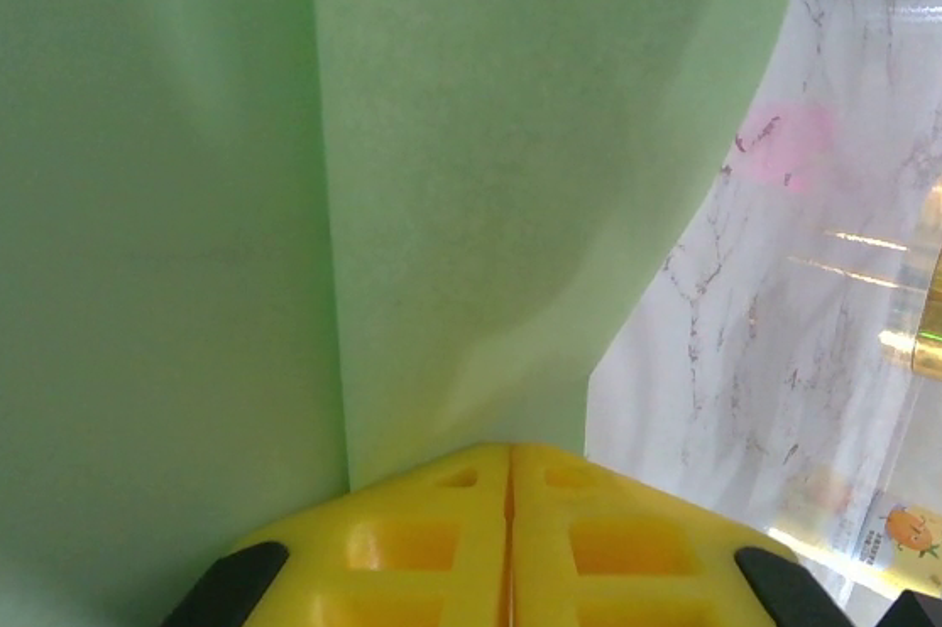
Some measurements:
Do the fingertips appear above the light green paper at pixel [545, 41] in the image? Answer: No.
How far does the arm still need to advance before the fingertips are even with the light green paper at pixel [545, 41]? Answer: Something like 1.0 in.
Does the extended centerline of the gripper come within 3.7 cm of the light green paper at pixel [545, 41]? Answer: no
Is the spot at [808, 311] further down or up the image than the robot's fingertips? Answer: The spot at [808, 311] is further up in the image.
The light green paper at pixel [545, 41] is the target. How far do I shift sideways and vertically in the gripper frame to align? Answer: Go 0.2 in right and 2.2 in up.
